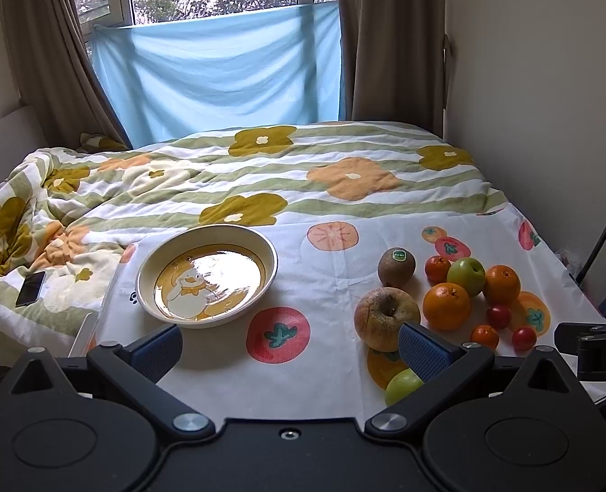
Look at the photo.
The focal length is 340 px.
[INFO] point-to-point distance the white fruit-printed cloth @ x=332, y=370–the large brownish wrinkled apple @ x=386, y=318: 0.08 meters
[INFO] pixel x=34, y=219 to the white fruit-printed cloth @ x=332, y=370 depth separation: 0.50 meters
[INFO] front-most of pixel x=181, y=162, the large brownish wrinkled apple @ x=386, y=318: the large brownish wrinkled apple @ x=386, y=318
[INFO] pixel x=75, y=138 camera distance: 1.48 meters
[INFO] Euclidean distance pixel x=181, y=162 to pixel x=78, y=298: 0.71 meters
[INFO] range to pixel x=78, y=298: 0.67 meters
[INFO] far object pixel x=373, y=219 vs pixel x=392, y=19: pixel x=392, y=19
